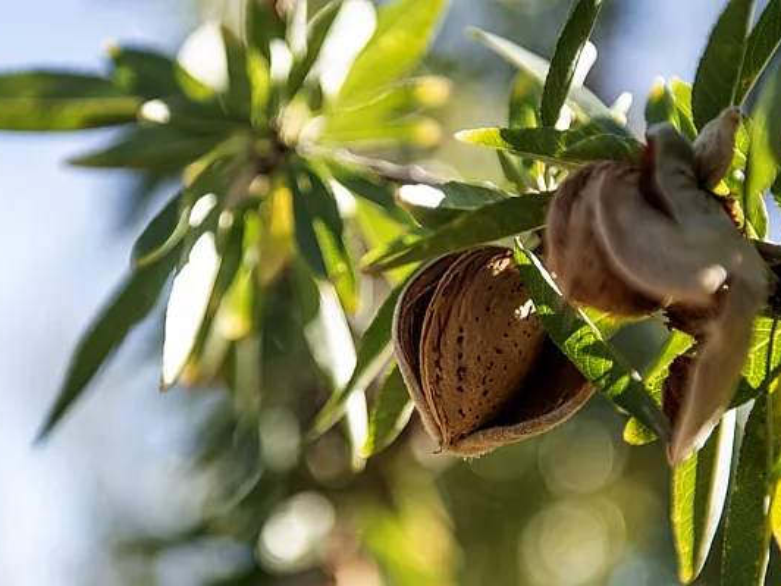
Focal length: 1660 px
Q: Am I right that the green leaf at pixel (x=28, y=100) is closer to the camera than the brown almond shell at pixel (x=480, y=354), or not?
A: Nope
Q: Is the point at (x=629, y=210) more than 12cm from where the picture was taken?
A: Yep
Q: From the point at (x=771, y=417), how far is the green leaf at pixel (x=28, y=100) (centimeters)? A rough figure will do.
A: 17cm
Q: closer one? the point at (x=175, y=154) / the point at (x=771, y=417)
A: The point at (x=771, y=417)
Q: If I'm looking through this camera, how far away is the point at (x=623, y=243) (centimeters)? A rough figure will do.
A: 22cm
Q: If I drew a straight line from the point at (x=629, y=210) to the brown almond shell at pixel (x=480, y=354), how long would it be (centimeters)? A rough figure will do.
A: 4cm
